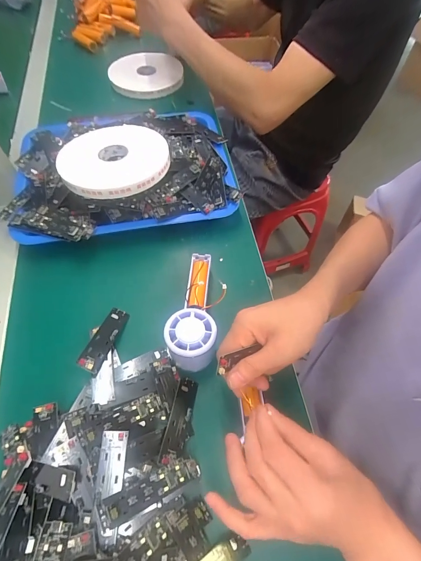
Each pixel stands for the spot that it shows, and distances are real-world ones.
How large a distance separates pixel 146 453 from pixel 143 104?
2.154ft

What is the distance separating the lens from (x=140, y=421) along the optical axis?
0.320 meters

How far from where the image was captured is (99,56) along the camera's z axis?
29.51 inches

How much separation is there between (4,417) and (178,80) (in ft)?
2.298

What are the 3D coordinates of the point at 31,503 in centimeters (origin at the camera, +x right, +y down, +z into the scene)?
(-16.4, 20.5, 27.1)

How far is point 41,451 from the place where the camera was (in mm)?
294

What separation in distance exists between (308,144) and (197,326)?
0.672 m

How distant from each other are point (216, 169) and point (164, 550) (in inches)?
18.33

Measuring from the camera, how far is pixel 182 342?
1.040ft

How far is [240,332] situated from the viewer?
0.961 feet

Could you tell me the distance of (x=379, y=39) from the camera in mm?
535

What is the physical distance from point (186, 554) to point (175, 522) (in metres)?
0.029

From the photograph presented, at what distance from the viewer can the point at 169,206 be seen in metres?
0.442

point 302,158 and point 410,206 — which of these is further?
point 302,158

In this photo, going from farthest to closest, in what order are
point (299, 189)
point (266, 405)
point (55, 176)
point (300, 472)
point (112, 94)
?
point (299, 189) → point (112, 94) → point (55, 176) → point (266, 405) → point (300, 472)

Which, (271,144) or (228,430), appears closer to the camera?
(228,430)

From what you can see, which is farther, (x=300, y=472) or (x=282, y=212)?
(x=282, y=212)

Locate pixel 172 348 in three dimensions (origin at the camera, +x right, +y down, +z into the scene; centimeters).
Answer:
(-4.0, 7.2, 31.5)

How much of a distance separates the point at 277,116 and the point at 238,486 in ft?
1.951

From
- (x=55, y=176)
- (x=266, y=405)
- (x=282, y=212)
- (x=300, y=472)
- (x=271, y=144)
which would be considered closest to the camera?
(x=300, y=472)

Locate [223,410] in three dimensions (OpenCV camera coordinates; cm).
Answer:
(1.5, 15.5, 35.1)

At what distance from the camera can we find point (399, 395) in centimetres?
28.1

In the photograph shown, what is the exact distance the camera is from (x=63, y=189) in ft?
1.463
